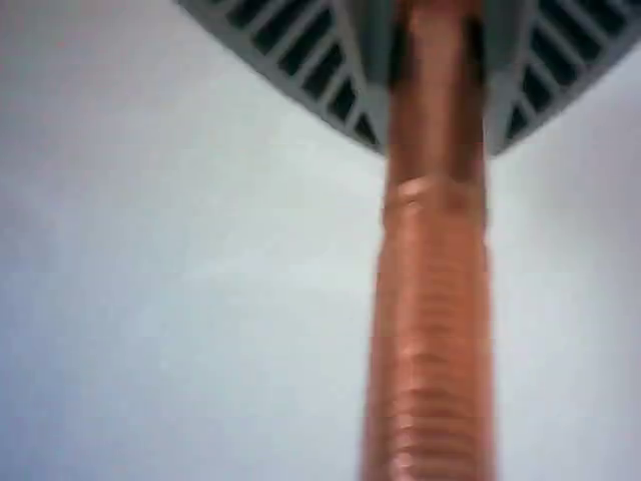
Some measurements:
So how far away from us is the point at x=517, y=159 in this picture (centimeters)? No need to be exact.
17 cm.
